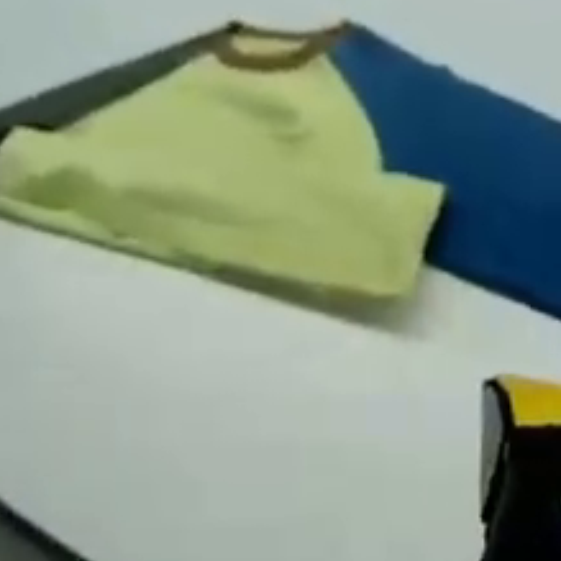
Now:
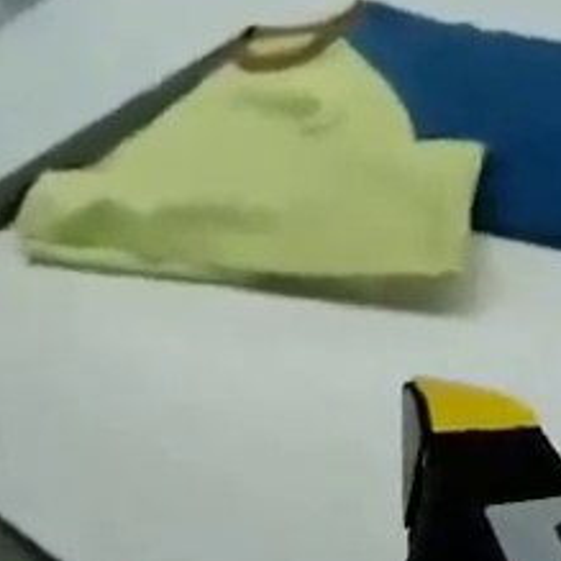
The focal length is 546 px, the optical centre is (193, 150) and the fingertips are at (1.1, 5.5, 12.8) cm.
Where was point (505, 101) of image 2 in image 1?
[469, 149]
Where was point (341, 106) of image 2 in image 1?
[316, 121]
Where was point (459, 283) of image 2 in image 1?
[403, 306]
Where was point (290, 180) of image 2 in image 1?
[259, 182]
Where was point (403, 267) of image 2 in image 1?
[356, 283]
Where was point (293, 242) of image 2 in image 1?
[255, 241]
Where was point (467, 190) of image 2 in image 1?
[423, 225]
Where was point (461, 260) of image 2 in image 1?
[410, 287]
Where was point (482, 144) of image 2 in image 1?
[442, 186]
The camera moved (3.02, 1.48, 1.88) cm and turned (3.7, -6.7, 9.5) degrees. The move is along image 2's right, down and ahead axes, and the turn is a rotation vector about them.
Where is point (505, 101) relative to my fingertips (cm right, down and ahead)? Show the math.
Match in image 1: (469, 149)
Lens distortion: too large to triangulate
Depth ≈ 26.2 cm
Right of the camera ≈ 17.0 cm
Down from the camera ≈ -2.7 cm
From the fingertips = (right, down, depth) − fingertips = (17.0, -2.7, 26.2) − (1.1, 5.5, 12.8) = (15.9, -8.2, 13.4) cm
Is that point where the fingertips would close? no
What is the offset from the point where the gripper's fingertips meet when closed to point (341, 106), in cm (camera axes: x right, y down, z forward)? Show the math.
Match in image 1: (316, 121)
Lens distortion: small
With the camera's turn undone = (316, 121) rotated by (-3.7, 6.7, -9.5) degrees = (381, 130)
Disparity in x = 381 − 341 = 40 px
Pixels from centre = 381 − 193 = 188 px
Depth = (focal length × move right − pixels from centre × move ahead) / disparity = (546 × 3.02 − 188 × 1.88) / 40 = (1648.92 − 353.44) / 40 = 1295.48 / 40 = 32.4 cm
Right of the camera ≈ 9.1 cm
Down from the camera ≈ -2.7 cm
From the fingertips = (right, down, depth) − fingertips = (9.1, -2.7, 32.4) − (1.1, 5.5, 12.8) = (8.0, -8.2, 19.6) cm
Is that point where the fingertips would close? no
